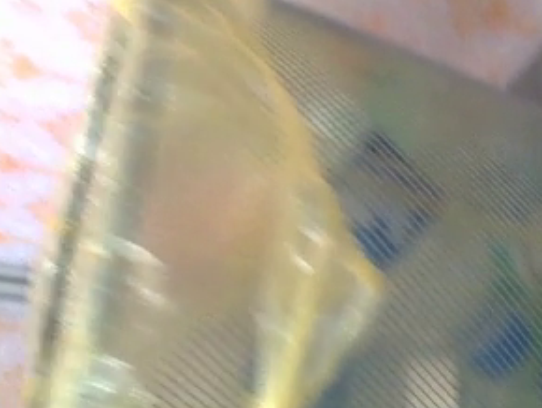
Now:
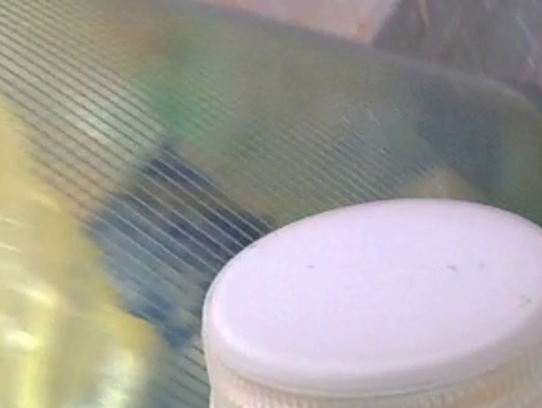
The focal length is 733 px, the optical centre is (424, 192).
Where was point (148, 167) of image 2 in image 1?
[369, 166]
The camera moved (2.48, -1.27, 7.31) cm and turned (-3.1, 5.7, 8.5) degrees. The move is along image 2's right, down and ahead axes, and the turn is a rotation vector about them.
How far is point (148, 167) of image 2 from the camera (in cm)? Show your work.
In image 1: (369, 166)
Lens distortion: small
With the camera's turn undone = (369, 166) rotated by (3.1, -5.7, -8.5) degrees = (289, 140)
Shift in x = 289 - 148 = 141 px
Pixels from centre = 289 - 424 = -135 px
Depth = (focal length * move right - pixels from centre * move ahead) / shift = (733 * 2.48 - (-135) * 7.31) / 141 = (1817.84 - (-986.85)) / 141 = 2804.69 / 141 = 19.9 cm
